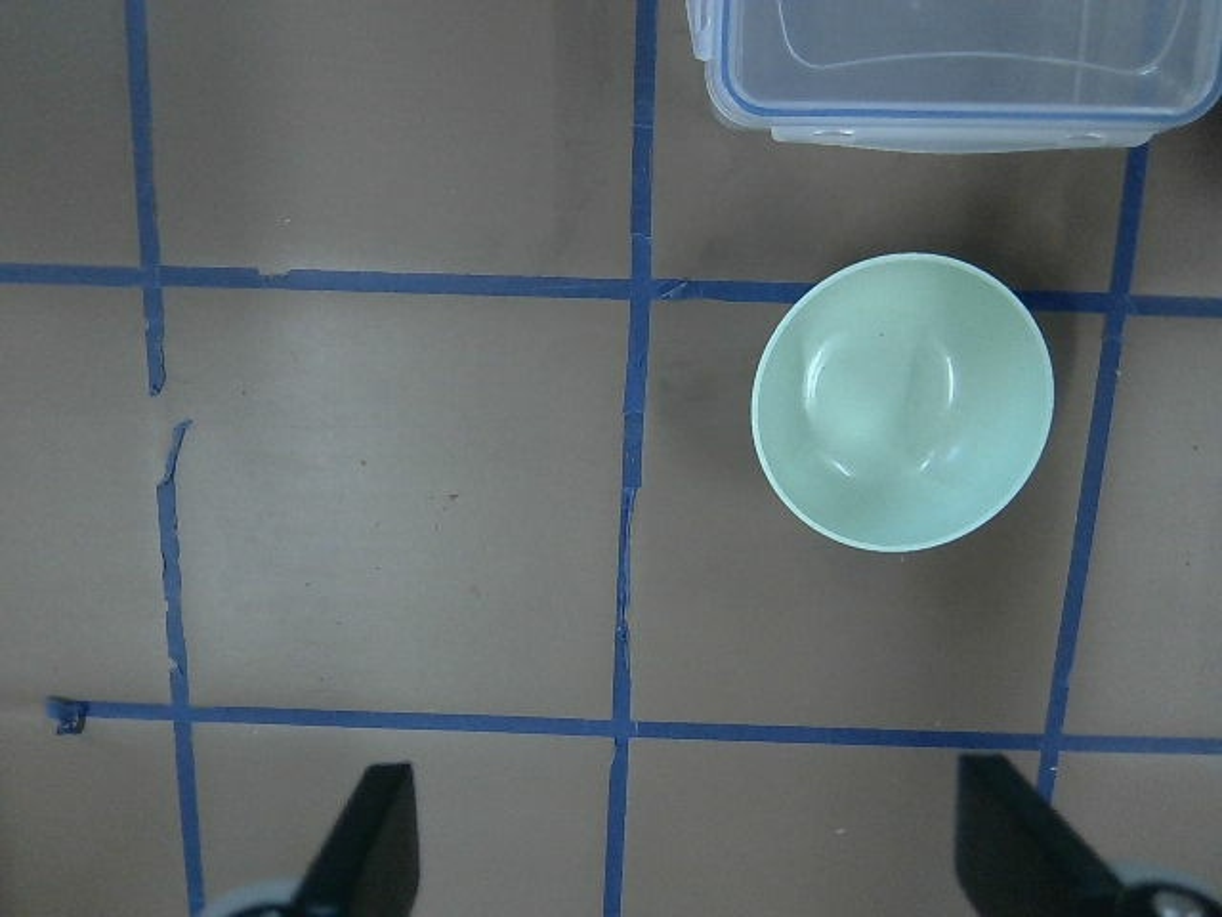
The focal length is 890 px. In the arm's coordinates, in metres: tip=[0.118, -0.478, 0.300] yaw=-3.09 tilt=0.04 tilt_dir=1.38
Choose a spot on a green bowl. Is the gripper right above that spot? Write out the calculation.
Green bowl: at (902, 396)
Where the gripper would land: (648, 489)
Error right in the image ≈ 0.128 m
Error up in the image ≈ 0.046 m
Image right, in the arm's axes = (cos(yaw), sin(yaw)) = (cos(-3.09), sin(-3.09)) = (-0.999, -0.052)
Image up, in the arm's axes = (-sin(yaw), cos(yaw)) = (0.052, -0.999)
Move = error right * image right + error up * image up = 0.128 * (-0.999, -0.052) + 0.046 * (0.052, -0.999) = (-0.125, -0.053) m
Target = tip + move = (0.118, -0.478) + (-0.125, -0.053) = (-0.007, -0.531) m
Distance to move = sqrt((-0.125)^2 + (-0.053)^2) = 0.136 m
Lined up (within 0.02 m)? 0.136 >= 0.02, so no
